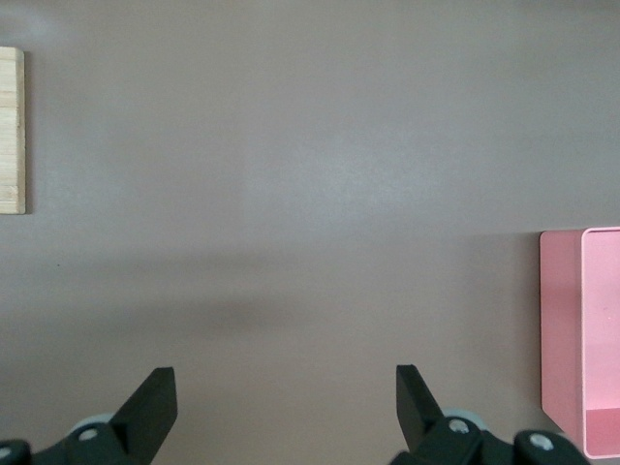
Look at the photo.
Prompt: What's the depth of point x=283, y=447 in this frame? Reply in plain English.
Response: The estimated depth of point x=283, y=447 from the camera is 593 mm.

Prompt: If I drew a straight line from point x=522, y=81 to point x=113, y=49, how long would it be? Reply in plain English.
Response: Measured point to point, point x=522, y=81 and point x=113, y=49 are 622 mm apart.

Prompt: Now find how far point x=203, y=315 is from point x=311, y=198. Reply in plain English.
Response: The real-world distance between point x=311, y=198 and point x=203, y=315 is approximately 244 mm.

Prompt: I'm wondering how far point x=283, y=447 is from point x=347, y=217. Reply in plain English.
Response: A straight line from point x=347, y=217 to point x=283, y=447 would be 378 mm long.

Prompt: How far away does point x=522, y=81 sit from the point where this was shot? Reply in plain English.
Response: Point x=522, y=81 has a depth from the camera of 579 mm.

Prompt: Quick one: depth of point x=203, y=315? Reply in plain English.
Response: The range from the camera to point x=203, y=315 is 575 mm.

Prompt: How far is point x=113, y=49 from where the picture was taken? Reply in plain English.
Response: By my estimate, point x=113, y=49 is 547 mm from the camera.

